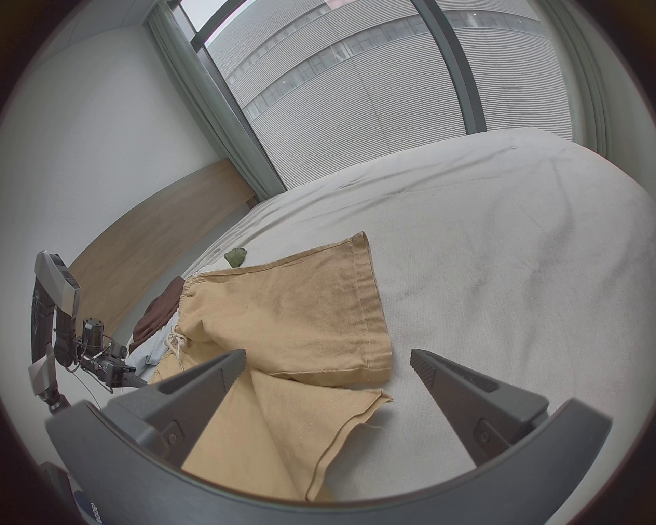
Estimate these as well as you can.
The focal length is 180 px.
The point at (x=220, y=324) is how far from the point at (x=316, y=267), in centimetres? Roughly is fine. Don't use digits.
Seventeen centimetres
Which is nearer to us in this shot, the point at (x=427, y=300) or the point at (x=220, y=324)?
The point at (x=427, y=300)
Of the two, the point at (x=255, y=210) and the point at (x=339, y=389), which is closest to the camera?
The point at (x=339, y=389)
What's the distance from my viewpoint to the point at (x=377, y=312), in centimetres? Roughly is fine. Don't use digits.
Eighteen centimetres
